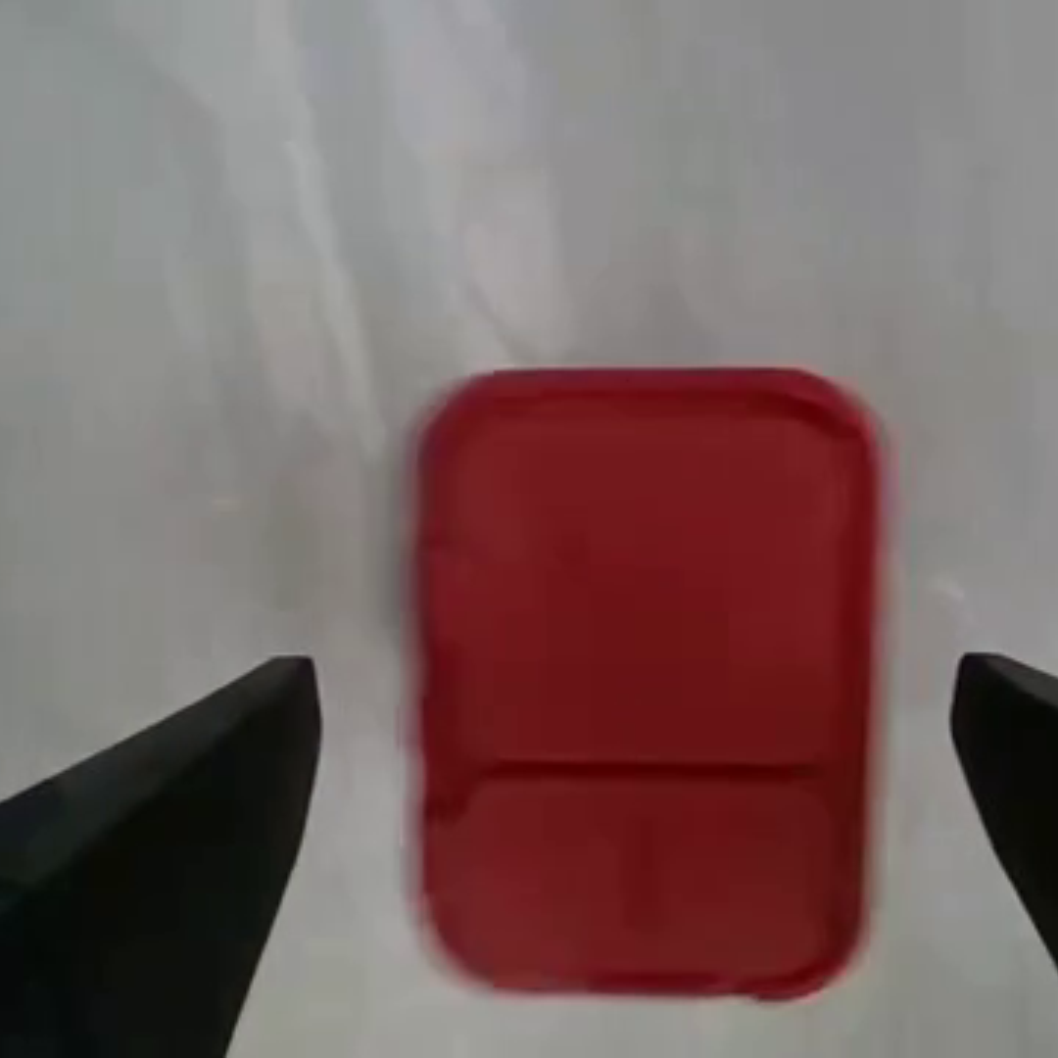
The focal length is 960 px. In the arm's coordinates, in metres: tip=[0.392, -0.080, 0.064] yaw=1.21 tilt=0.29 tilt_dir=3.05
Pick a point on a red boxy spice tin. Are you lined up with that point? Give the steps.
Red boxy spice tin: at (650, 677)
Spot straight below the gripper: (646, 694)
Error right in the picture: about 0.000 m
Error up in the picture: about 0.002 m
Picture right, in the arm's axes = (cos(yaw), sin(yaw)) = (cos(1.21), sin(1.21)) = (0.353, 0.936)
Picture up, in the arm's axes = (-sin(yaw), cos(yaw)) = (-0.936, 0.353)
Move = error right * picture right + error up * picture up = 0.000 * (0.353, 0.936) + 0.002 * (-0.936, 0.353) = (-0.002, 0.001) m
Target = tip + move = (0.392, -0.080) + (-0.002, 0.001) = (0.390, -0.079) m
Length of the move = sqrt((-0.002)^2 + 0.001^2) = 0.002 m
Lined up (within 0.02 m)? 0.002 < 0.02, so yes
